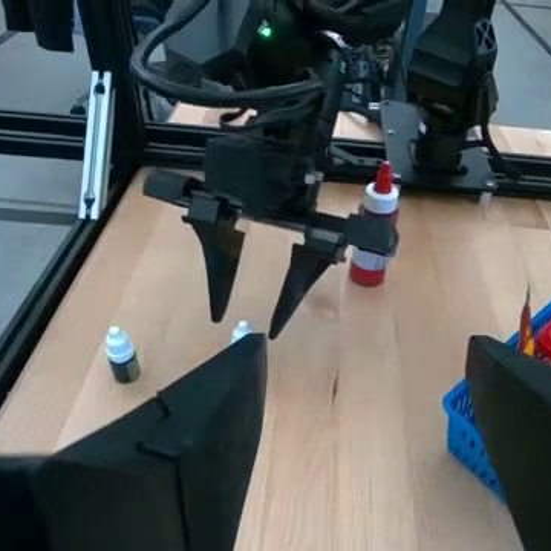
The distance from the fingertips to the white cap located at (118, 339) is 28.1 cm.
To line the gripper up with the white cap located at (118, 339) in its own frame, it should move 15.4 cm to the left and 10.7 cm down.
